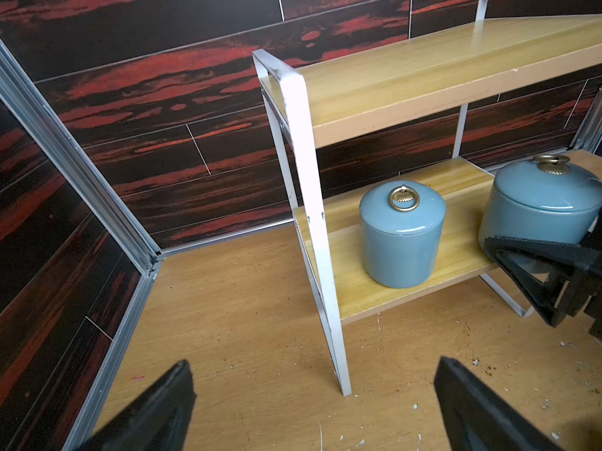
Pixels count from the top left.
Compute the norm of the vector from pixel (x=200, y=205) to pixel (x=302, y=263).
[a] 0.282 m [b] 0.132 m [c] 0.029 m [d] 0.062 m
[a]
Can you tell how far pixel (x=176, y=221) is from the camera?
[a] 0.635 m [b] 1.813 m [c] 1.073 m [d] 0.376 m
[a]
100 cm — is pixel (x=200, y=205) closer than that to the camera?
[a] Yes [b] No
[a]
